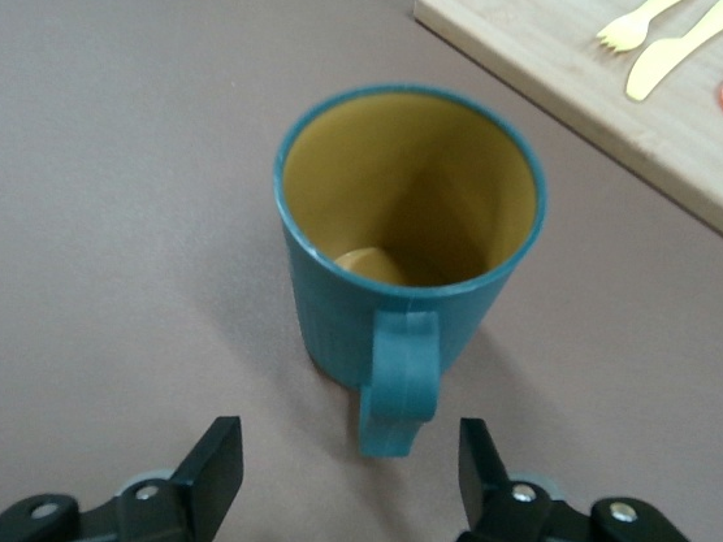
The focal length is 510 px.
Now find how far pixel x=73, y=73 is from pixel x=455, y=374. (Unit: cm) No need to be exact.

It comes to 29 centimetres.

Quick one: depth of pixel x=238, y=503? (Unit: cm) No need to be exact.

19 centimetres from the camera.

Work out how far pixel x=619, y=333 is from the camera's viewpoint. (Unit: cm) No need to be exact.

23 centimetres, roughly.

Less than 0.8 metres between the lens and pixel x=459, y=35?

Yes

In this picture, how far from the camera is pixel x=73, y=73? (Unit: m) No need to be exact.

Pixel x=73, y=73 sits about 0.31 metres away.

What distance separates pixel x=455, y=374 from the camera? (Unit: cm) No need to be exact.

It's about 22 centimetres away.

